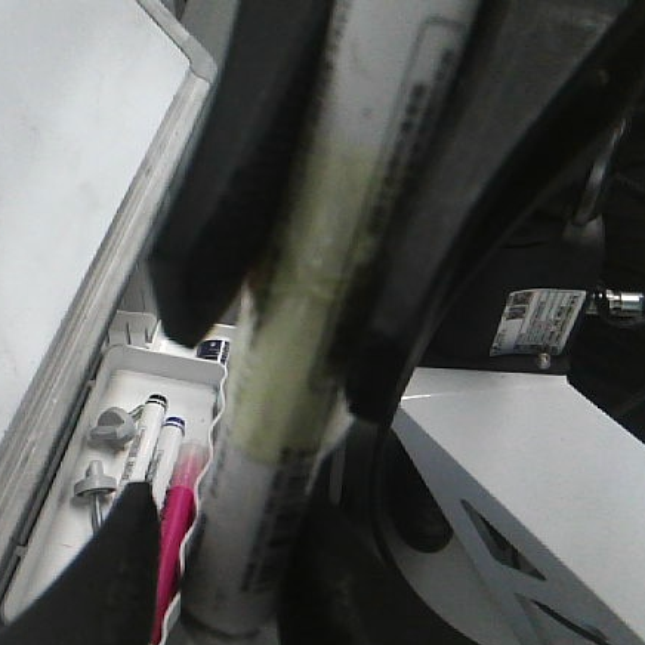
Query: Fingertips: closer than 10 cm to the marker near (193, 457)? Reply YES or NO.
Result: NO
